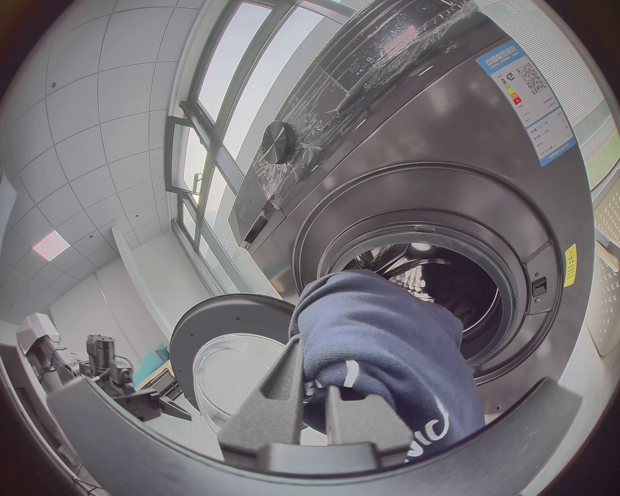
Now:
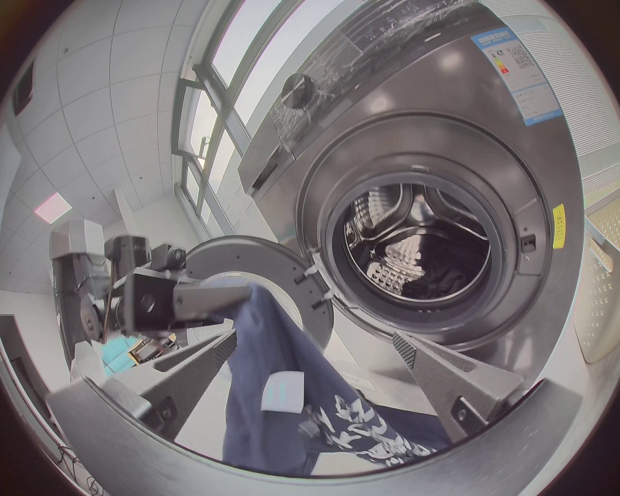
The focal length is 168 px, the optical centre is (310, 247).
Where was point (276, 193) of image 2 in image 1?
[270, 249]
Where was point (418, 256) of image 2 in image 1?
[422, 284]
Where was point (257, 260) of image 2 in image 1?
[258, 319]
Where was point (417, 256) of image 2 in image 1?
[421, 284]
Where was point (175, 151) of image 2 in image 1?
[169, 188]
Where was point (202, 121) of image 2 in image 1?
[193, 157]
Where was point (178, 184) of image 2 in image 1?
[174, 220]
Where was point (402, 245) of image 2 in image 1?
[404, 275]
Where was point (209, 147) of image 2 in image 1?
[201, 184]
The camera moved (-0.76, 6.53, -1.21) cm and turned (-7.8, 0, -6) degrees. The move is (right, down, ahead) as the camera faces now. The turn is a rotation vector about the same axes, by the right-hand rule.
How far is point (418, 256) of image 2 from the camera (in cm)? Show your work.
Same point in image 1: (422, 284)
Lens distortion: too large to triangulate
Depth ≈ 49.3 cm
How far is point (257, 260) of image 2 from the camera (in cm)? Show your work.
Same point in image 1: (258, 319)
Lens distortion: too large to triangulate
Depth ≈ 35.4 cm
